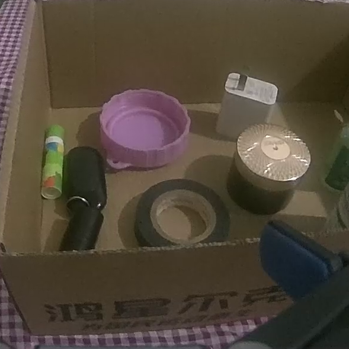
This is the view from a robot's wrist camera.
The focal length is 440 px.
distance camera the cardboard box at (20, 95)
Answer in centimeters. Maybe 21.9cm.
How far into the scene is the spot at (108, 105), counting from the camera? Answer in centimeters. It's roughly 32.1cm from the lens.
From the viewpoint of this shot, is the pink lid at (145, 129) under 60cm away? yes
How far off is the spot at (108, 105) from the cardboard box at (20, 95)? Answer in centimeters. Best guess: 10.7cm.
